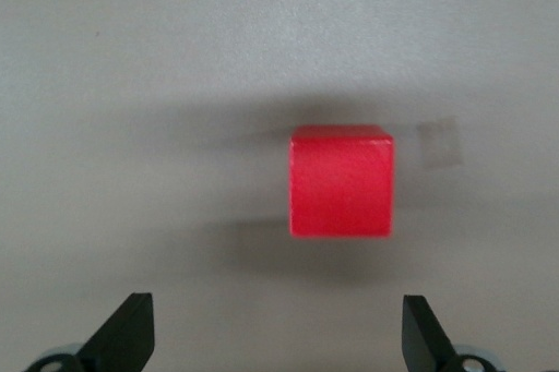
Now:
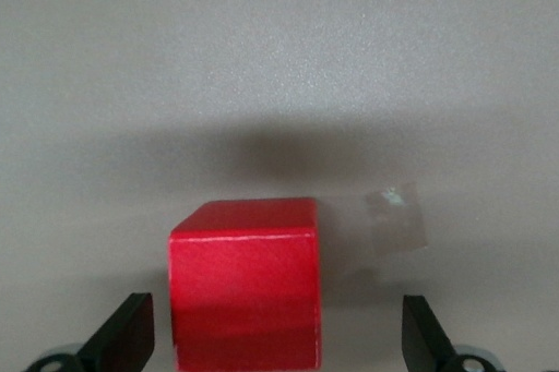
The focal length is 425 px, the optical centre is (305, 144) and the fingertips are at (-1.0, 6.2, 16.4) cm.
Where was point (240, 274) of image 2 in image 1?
[339, 167]
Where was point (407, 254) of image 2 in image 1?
[446, 170]
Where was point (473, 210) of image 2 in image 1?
[498, 139]
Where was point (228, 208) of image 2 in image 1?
[322, 128]
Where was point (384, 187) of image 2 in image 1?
[432, 119]
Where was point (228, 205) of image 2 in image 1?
[321, 127]
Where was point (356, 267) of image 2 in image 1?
[409, 177]
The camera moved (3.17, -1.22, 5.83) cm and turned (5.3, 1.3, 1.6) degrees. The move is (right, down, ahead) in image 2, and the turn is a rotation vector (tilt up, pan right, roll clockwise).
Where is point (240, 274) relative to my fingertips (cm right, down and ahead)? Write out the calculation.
Same point in image 1: (339, 167)
Lens distortion: small
Without the rotation = (339, 167) rotated by (-5.3, -1.3, -1.6) degrees = (331, 206)
Disparity in x = 331 − 240 = 91 px
Pixels from centre = 331 − 305 = 26 px
Depth = (focal length × move right − pixels from centre × move ahead) / disparity = (425 × 3.17 − 26 × 5.83) / 91 = (1347.25 − 151.58) / 91 = 1195.67 / 91 = 13.1 cm
Right of the camera = (x − centre x) × depth / focal length = (240 − 305) × 13.1 / 425 = -2.0 cm
Down from the camera = (y − centre y) × depth / focal length = (274 − 144) × 13.1 / 425 = 4.0 cm
From the fingertips = (right, down, depth) − fingertips = (-2.0, 4.0, 13.1) − (-1.0, 6.2, 16.4) = (-1.0, -2.2, -3.3) cm
Between the fingers? no
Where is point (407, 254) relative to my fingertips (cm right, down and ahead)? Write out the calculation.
Same point in image 1: (446, 170)
Lens distortion: small
Without the rotation = (446, 170) rotated by (-5.3, -1.3, -1.6) degrees = (438, 206)
Disparity in y = 206 − 254 = -48 px
Pixels from centre = 206 − 144 = 62 px
Depth = (focal length × move down − pixels from centre × move ahead) / disparity = (425 × (-1.22) − 62 × 5.83) / (-48) = (-518.5 − 361.46) / (-48) = -879.96 / (-48) = 18.3 cm
Right of the camera = (x − centre x) × depth / focal length = (407 − 305) × 18.3 / 425 = 4.4 cm
Down from the camera = (y − centre y) × depth / focal length = (254 − 144) × 18.3 / 425 = 4.7 cm
From the fingertips = (right, down, depth) − fingertips = (4.4, 4.7, 18.3) − (-1.0, 6.2, 16.4) = (5.4, -1.5, 1.9) cm
Between the fingers? no
